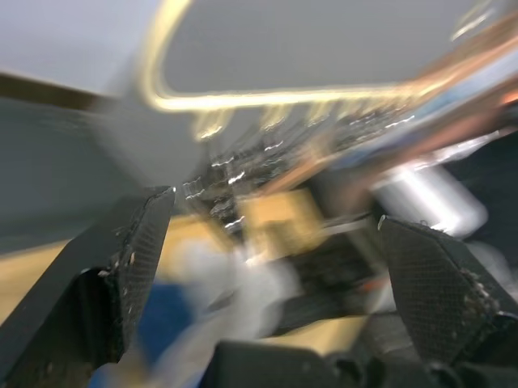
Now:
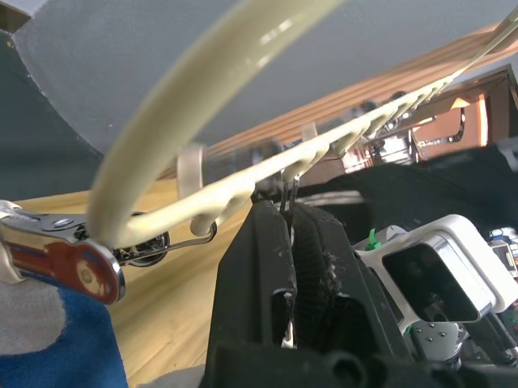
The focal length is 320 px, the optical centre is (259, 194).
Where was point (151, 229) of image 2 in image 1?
moved
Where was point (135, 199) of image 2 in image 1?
moved
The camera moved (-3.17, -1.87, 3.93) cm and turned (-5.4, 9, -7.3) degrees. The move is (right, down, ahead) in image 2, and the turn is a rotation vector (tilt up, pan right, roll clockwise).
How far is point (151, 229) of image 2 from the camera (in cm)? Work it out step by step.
Match in image 1: it moved, so can't triangulate
Depth by eye ≈ 8.0 cm
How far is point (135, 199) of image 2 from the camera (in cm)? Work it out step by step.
Match in image 1: it moved, so can't triangulate
Depth by eye ≈ 7.4 cm
